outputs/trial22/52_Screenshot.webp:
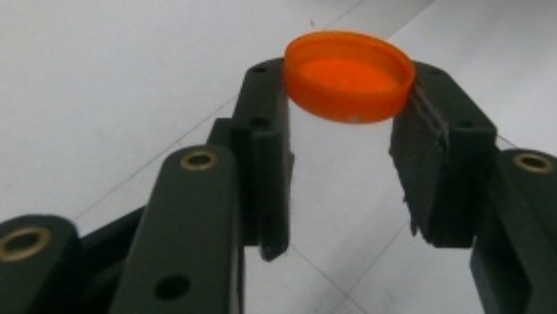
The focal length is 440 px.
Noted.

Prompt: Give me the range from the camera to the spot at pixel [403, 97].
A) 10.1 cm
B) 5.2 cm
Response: A)

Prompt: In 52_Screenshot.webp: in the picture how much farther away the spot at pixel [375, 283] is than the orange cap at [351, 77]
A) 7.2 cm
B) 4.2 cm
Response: B)

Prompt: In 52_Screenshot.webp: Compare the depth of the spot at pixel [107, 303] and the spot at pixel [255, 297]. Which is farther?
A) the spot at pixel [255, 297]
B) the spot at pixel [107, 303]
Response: A)

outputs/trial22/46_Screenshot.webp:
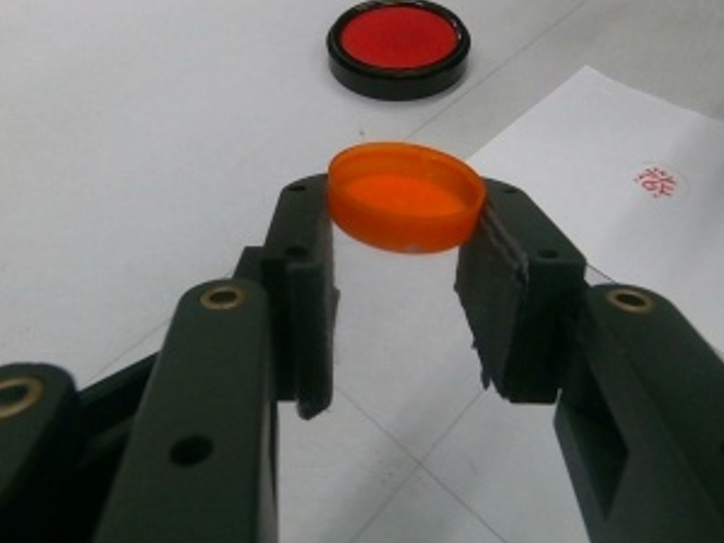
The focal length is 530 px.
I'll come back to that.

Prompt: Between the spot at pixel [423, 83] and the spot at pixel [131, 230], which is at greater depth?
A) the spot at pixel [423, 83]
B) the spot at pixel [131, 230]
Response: A)

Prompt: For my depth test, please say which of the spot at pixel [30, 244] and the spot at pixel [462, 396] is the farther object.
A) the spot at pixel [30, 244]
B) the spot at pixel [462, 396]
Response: A)

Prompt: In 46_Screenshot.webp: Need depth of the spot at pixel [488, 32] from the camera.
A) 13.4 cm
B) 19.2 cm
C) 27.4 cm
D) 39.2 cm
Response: C)

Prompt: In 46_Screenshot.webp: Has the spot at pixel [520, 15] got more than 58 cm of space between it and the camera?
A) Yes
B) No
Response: B)

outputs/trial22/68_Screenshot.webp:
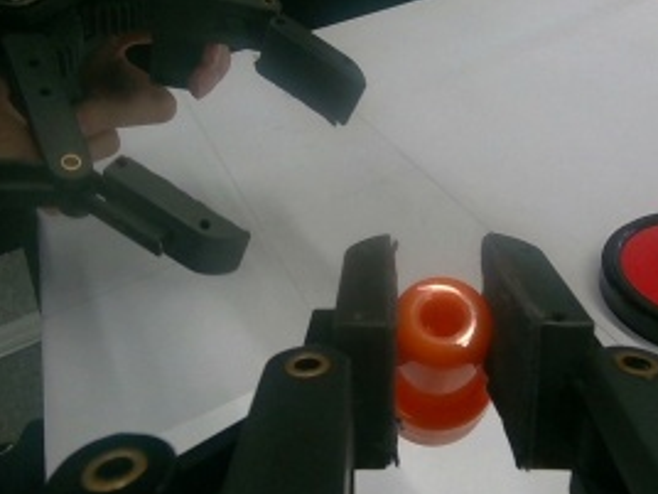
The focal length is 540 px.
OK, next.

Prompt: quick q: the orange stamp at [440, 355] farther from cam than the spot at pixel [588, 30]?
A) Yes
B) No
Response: B)

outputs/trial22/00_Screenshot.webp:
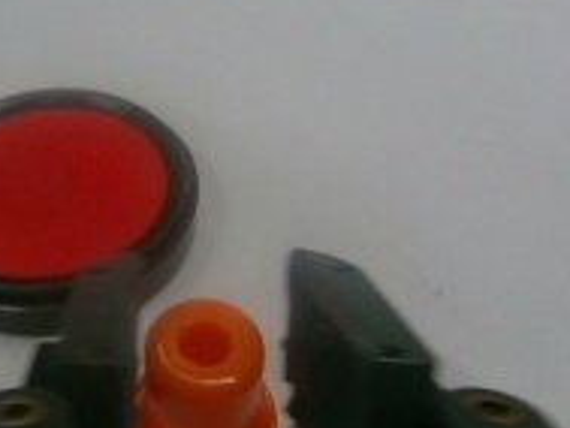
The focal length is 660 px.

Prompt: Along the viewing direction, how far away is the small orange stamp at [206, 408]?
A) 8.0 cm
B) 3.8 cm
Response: A)

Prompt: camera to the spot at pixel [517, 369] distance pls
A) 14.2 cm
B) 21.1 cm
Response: A)

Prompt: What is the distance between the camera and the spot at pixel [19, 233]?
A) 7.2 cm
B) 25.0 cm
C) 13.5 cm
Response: C)

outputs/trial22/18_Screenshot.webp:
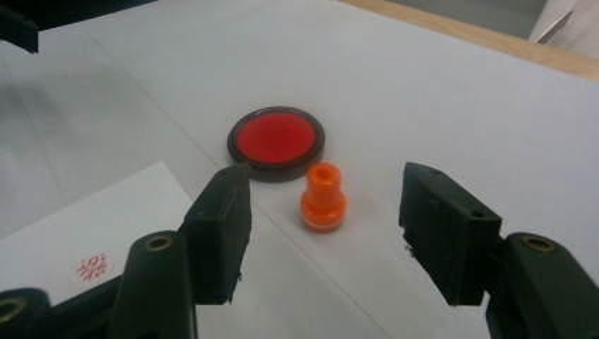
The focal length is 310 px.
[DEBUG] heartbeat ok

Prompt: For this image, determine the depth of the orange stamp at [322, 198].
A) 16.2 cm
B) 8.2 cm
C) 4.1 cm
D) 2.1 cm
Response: A)

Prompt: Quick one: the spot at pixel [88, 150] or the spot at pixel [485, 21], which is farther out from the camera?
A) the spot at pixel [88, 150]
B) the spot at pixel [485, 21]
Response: B)

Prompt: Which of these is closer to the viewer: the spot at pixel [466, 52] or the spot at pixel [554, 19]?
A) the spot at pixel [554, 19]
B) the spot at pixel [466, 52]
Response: B)

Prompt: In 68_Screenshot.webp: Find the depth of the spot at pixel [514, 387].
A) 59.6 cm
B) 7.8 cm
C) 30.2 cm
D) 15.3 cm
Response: B)

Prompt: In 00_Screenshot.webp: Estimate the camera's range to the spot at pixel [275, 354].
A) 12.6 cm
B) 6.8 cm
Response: A)

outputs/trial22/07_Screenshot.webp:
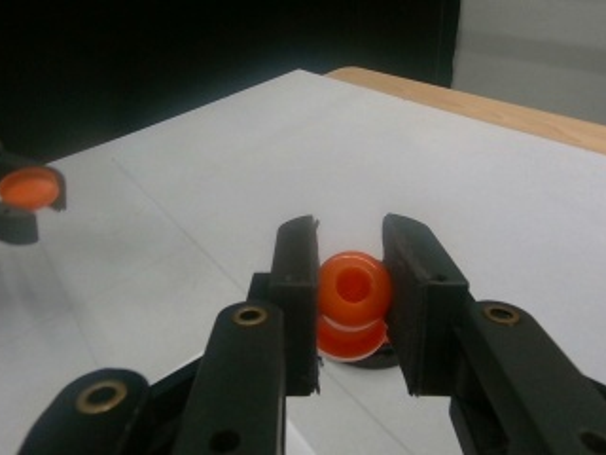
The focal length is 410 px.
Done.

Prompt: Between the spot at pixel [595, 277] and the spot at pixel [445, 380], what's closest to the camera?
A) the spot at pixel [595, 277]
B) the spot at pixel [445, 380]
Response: B)

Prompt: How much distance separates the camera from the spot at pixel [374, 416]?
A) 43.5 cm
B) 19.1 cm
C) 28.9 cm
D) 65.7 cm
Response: B)

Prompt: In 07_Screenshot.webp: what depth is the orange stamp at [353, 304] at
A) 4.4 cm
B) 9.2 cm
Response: B)

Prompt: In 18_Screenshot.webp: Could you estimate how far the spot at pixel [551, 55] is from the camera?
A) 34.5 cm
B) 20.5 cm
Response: A)

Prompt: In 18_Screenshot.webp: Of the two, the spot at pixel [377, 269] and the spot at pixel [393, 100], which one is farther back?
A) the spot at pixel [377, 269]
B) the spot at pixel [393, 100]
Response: B)

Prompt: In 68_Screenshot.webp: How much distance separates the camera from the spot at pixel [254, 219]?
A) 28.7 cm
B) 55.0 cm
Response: A)

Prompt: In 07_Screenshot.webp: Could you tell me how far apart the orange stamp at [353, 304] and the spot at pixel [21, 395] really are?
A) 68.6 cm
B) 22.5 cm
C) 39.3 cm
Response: B)

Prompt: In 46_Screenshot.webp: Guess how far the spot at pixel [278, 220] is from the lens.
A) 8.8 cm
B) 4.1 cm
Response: A)

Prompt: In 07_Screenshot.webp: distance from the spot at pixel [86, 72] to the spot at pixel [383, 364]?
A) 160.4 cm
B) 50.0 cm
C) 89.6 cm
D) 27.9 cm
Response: B)

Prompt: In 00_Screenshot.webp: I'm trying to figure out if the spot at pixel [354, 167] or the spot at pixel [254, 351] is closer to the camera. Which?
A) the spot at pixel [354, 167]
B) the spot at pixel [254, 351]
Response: B)

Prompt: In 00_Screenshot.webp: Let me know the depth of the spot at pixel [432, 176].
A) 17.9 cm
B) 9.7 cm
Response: A)

